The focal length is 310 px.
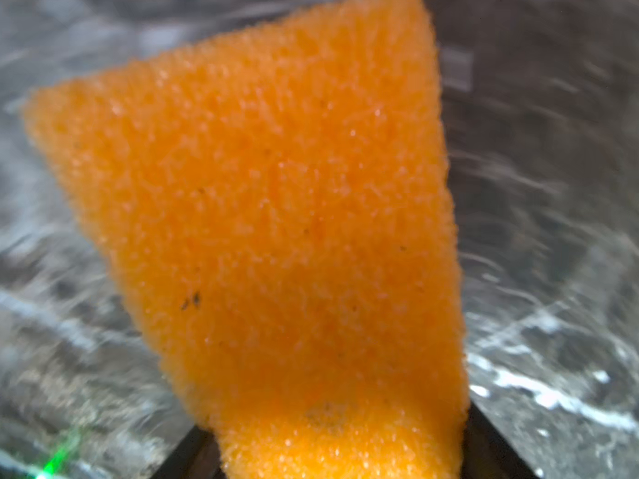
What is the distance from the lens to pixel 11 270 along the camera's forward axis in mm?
107

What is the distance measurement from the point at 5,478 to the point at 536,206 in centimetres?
23.9

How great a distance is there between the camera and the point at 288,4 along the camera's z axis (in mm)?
72

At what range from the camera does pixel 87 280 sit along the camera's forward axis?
107mm

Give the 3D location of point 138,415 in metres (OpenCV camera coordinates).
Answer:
(-0.071, 0.065, 0.131)

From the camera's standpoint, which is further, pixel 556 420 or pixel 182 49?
pixel 556 420

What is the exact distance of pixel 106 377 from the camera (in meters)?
0.124

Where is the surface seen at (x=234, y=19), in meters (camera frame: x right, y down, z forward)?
(-0.020, -0.050, 0.074)

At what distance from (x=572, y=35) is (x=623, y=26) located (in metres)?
0.012

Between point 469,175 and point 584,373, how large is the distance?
8.9 cm

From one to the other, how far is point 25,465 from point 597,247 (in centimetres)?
23.8

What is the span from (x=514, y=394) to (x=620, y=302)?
48mm

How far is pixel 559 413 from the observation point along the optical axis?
120mm

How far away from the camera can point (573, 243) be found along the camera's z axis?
91mm

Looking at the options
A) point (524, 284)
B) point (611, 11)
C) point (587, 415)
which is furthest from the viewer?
point (587, 415)

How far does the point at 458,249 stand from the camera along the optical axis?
0.094 meters

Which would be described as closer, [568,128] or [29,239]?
[568,128]

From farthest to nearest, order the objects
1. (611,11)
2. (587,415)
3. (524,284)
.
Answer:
1. (587,415)
2. (524,284)
3. (611,11)

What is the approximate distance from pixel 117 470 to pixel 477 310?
164mm

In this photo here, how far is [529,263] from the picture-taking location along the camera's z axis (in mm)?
95

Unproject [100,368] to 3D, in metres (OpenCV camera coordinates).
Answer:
(-0.080, 0.044, 0.122)

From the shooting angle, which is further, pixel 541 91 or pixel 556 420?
pixel 556 420

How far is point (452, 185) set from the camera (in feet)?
0.284
